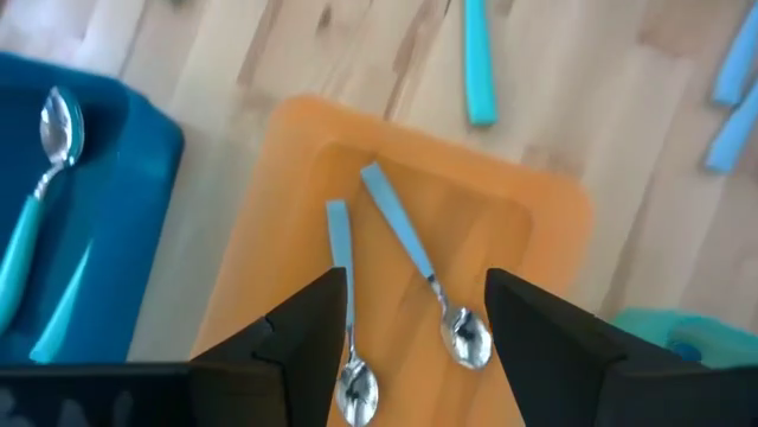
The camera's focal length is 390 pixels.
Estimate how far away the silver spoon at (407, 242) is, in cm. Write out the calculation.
Real span ≈ 16.0 cm
Endpoints: (361, 169), (484, 366)
Apparent span = sqrt((484 - 361)^2 + (366 - 169)^2) = 232 px
Depth = focal length * real span / apparent span = 390 * 16.0 / 232 = 26.9 cm
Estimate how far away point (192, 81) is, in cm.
29.6
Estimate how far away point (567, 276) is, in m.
0.267
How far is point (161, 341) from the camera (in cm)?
29.1
